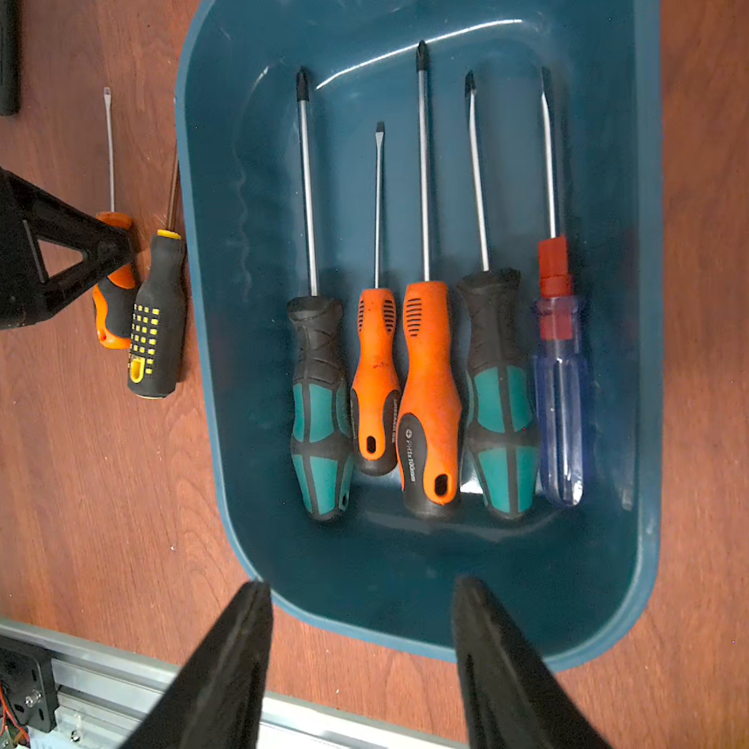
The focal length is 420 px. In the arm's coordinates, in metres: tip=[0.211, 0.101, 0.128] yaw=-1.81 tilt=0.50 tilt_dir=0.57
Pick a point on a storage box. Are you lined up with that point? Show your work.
Storage box: pixel (649, 324)
Spot straight below the gripper: (452, 469)
Gap right in the picture ~ 0.059 m
Gap up in the picture ~ 0.061 m
Picture right, in the arm's axes = (cos(yaw), sin(yaw)) = (cos(-1.81), sin(-1.81)) = (-0.237, -0.972)
Picture up, in the arm's axes = (-sin(yaw), cos(yaw)) = (0.972, -0.237)
Move = gap right * picture right + gap up * picture up = 0.059 * (-0.237, -0.972) + 0.061 * (0.972, -0.237) = (0.045, -0.072) m
New position = tip + move = (0.211, 0.101) + (0.045, -0.072) = (0.256, 0.029) m
Length of the move = sqrt(0.045**2 + (-0.072)**2) = 0.085 m
Lined up (within 0.02 m)? 0.085 >= 0.02, so no
